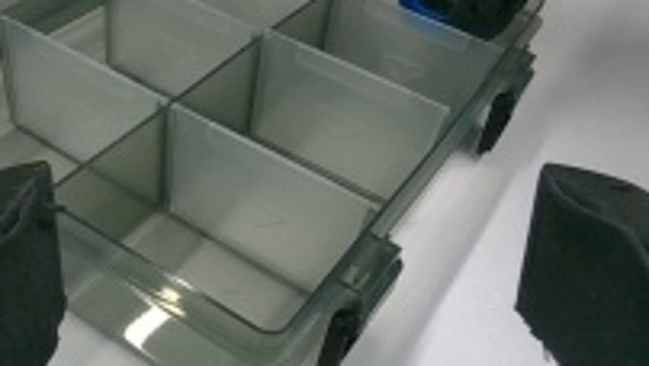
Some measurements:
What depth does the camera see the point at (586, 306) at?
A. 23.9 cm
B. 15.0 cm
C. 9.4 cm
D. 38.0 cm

C

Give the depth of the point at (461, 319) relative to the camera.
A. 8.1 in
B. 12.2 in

A

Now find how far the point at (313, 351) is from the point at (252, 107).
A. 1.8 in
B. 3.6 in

B

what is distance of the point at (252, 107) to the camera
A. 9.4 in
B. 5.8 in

A

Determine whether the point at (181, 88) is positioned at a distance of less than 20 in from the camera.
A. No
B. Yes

B

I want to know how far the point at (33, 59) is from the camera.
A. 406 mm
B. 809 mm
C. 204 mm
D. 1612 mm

C

